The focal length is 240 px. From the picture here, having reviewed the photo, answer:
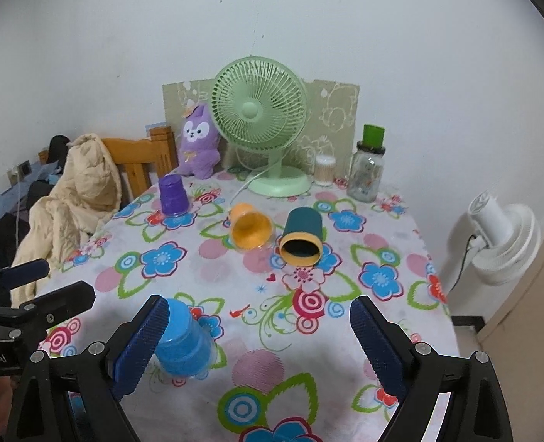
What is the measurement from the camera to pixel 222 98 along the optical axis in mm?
453

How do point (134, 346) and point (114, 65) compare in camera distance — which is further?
point (114, 65)

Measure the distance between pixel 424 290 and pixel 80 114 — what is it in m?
1.287

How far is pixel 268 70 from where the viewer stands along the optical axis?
15.59 inches

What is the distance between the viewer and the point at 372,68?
1.649 feet

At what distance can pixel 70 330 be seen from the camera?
0.755ft

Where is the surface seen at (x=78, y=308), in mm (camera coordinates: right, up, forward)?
(-114, -51, 99)

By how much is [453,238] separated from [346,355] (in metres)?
0.755

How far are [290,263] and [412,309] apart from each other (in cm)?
21.2

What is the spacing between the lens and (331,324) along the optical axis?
0.285m

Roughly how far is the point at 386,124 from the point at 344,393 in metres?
0.645

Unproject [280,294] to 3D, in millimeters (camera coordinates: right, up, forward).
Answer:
(13, -105, 328)

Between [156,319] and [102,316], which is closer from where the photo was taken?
[156,319]

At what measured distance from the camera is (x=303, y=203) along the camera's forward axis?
21.71 inches

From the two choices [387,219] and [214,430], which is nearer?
[214,430]

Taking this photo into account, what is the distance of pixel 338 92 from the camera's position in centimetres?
56.3

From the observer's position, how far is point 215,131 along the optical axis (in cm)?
62.4

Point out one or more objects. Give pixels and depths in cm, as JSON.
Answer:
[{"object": "blue cup", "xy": [183, 345], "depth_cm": 19.0}]
